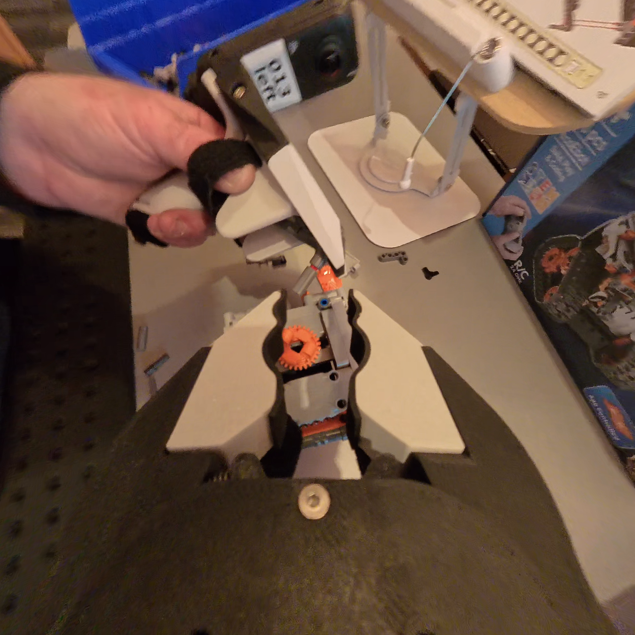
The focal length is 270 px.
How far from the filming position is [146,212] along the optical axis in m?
0.164

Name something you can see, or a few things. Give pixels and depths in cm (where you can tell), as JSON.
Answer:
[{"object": "blue bin", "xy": [144, 31], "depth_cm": 38.7}, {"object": "grey brick-built assembly", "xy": [317, 371], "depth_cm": 16.1}, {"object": "printed toy box", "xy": [567, 275], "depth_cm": 25.1}, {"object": "orange toothed gear", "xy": [298, 347], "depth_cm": 16.3}, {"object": "counter", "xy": [429, 343]}]

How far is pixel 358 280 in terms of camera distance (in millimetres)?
305

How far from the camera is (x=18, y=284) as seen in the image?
0.264 m

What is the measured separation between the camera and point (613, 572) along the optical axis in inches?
8.20

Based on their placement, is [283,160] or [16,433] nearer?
[283,160]

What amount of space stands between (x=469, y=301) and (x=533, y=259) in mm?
75

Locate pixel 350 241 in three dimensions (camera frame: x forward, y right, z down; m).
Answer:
(0.325, 0.041, -0.093)

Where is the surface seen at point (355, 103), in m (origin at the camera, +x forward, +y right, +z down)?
(0.427, 0.061, -0.343)

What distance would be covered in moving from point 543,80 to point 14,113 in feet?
0.965

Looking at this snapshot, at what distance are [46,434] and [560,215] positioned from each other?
483 mm

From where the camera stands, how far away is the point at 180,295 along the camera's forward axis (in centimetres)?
28.9

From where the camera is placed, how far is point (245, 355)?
88mm

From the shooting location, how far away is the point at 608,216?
211 mm

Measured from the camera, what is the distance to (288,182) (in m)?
0.135

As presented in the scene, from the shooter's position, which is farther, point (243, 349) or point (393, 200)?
point (393, 200)

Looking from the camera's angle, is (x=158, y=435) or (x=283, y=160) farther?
(x=283, y=160)

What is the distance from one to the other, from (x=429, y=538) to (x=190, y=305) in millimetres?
290
